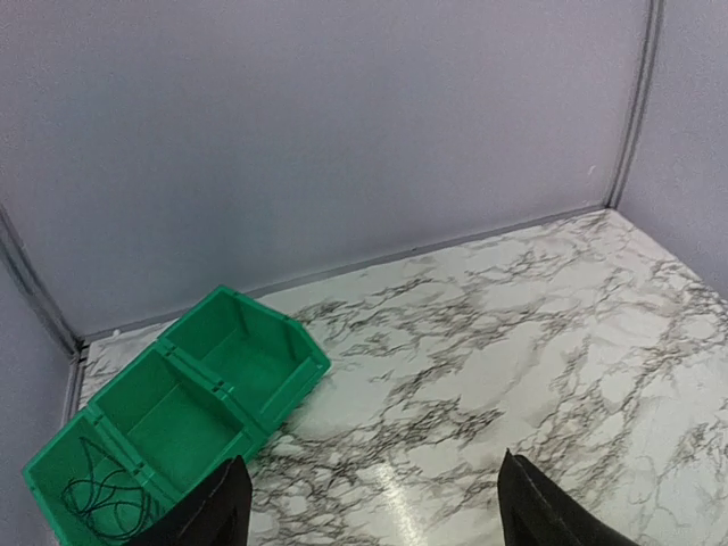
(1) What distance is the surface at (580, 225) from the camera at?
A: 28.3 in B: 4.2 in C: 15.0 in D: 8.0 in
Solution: A
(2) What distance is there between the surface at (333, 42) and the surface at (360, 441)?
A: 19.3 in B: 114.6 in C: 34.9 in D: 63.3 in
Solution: A
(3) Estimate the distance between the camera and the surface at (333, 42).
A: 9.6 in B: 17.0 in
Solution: B
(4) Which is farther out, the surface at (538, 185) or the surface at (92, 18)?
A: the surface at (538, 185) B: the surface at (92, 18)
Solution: A
